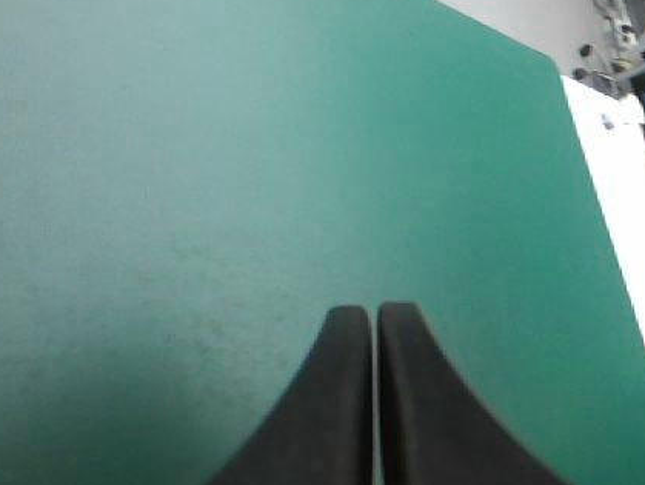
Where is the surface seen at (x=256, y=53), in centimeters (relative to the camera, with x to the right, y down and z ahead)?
(-4.6, -13.0, 51.5)

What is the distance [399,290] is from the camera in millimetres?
560

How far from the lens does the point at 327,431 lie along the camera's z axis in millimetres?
84

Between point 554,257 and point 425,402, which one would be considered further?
point 554,257

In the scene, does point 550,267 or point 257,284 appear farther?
point 550,267

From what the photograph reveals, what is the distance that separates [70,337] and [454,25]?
0.55 meters

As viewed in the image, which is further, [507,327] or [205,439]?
[507,327]

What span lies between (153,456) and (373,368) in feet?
0.97

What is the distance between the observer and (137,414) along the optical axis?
0.38m

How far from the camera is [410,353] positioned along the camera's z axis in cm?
9.9

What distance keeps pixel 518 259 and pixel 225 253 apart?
36.0 cm

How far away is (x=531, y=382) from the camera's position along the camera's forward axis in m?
0.66

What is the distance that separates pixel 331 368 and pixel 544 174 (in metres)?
0.77

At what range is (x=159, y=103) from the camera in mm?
439

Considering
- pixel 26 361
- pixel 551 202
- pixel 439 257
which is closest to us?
pixel 26 361

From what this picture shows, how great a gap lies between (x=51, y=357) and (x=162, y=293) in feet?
0.22

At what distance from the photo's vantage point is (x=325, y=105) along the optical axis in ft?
1.83

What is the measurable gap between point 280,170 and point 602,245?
20.61 inches

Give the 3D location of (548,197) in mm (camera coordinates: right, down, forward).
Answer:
(244, -48, 810)

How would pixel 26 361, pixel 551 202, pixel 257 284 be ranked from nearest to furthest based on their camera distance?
pixel 26 361, pixel 257 284, pixel 551 202

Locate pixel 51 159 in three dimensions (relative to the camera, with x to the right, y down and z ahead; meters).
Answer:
(-0.131, -0.041, 0.379)

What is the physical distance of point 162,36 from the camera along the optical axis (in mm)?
455

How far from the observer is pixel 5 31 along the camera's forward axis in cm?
37.8
